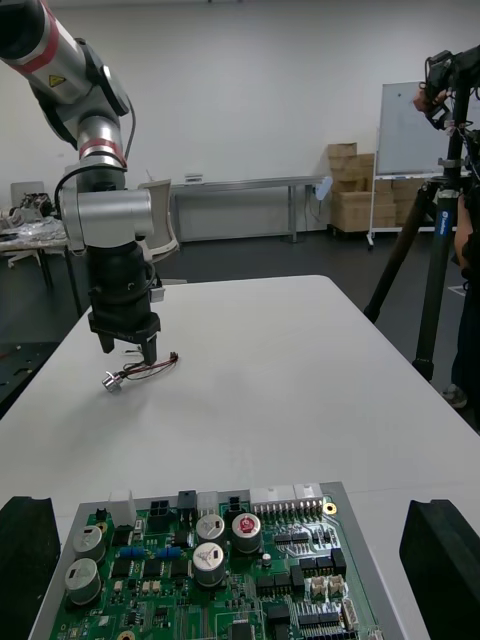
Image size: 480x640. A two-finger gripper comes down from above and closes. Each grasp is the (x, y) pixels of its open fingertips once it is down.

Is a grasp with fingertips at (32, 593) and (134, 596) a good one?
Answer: Yes

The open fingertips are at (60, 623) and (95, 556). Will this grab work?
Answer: No

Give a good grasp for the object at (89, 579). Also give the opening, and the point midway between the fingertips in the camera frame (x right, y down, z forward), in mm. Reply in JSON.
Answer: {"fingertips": [[42, 597], [127, 578]], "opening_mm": 48, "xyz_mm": [-86, 154, 225]}

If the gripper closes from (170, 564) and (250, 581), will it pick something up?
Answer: Yes

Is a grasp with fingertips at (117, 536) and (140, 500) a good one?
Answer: Yes

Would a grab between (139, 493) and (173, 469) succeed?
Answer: No

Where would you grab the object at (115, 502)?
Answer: [[104, 532], [142, 501]]

